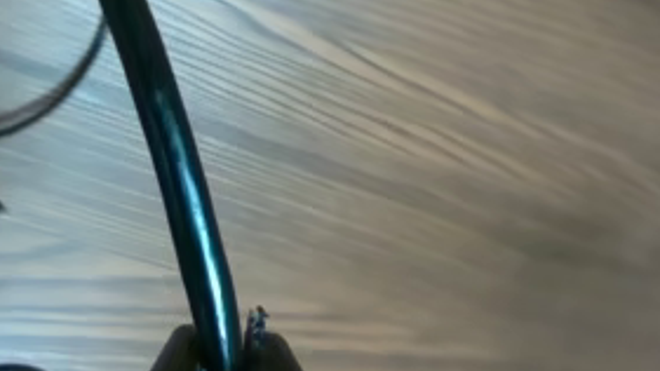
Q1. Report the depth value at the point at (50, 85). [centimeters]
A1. 39.6 centimeters

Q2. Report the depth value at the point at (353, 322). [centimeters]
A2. 51.1 centimeters

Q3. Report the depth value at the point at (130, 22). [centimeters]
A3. 9.3 centimeters

